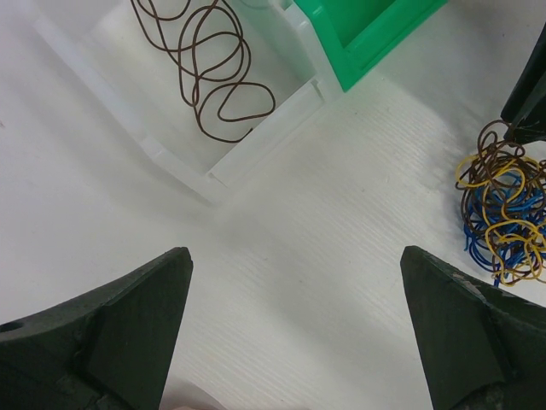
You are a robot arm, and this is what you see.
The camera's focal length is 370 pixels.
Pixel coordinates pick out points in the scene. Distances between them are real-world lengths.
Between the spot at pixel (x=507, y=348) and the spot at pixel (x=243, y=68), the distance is 26.2 centimeters.
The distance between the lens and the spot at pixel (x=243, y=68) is 28.5 centimeters.
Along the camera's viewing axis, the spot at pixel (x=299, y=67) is 26.3 centimeters out.
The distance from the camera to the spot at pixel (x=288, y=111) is 24.6 centimeters.
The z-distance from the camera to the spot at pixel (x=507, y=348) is 7.0 centimeters.
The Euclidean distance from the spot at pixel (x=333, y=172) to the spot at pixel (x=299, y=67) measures 8.2 centimeters.
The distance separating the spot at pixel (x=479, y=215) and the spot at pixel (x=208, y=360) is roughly 24.4 centimeters.
